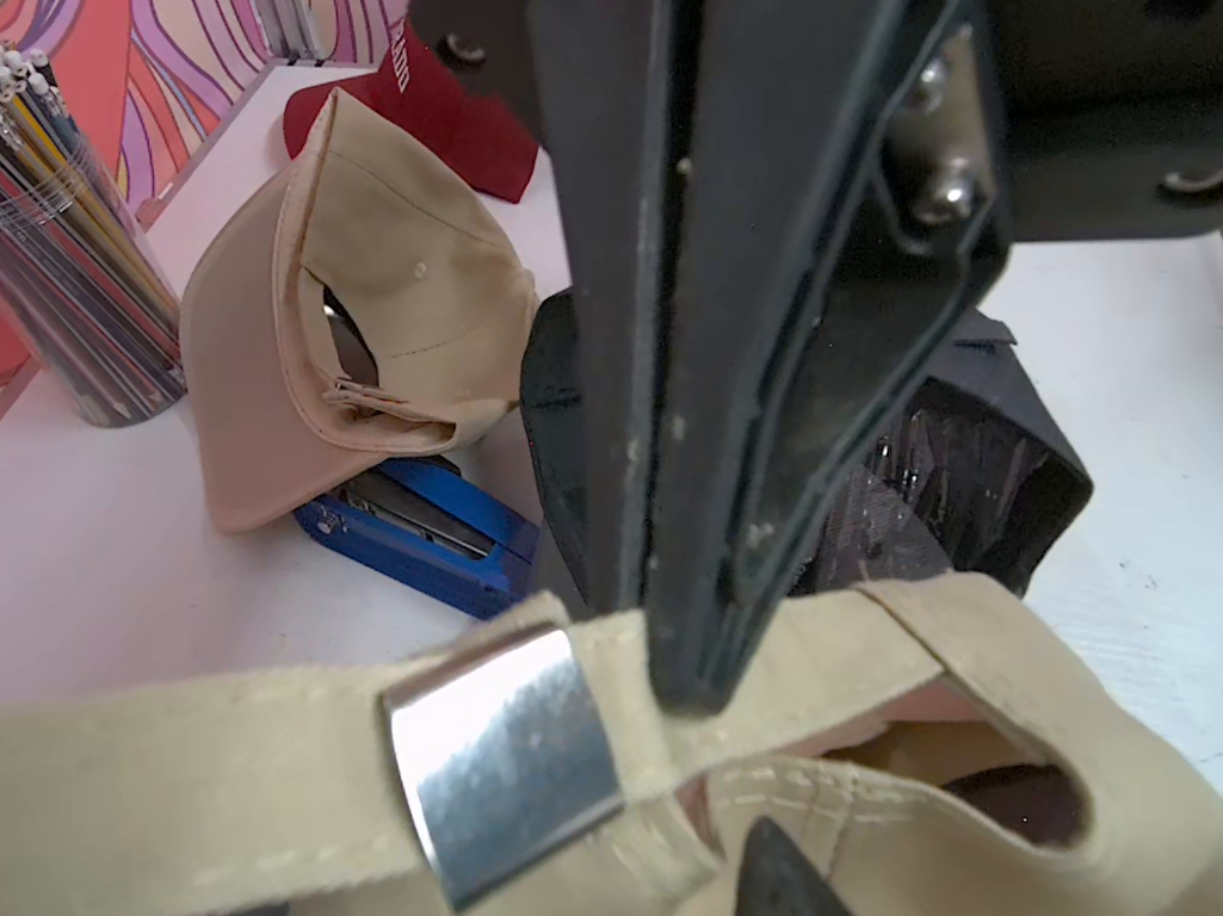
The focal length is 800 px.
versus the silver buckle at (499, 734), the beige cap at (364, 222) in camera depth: farther
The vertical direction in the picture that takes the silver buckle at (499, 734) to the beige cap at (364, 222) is up.
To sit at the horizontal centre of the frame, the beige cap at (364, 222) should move right.
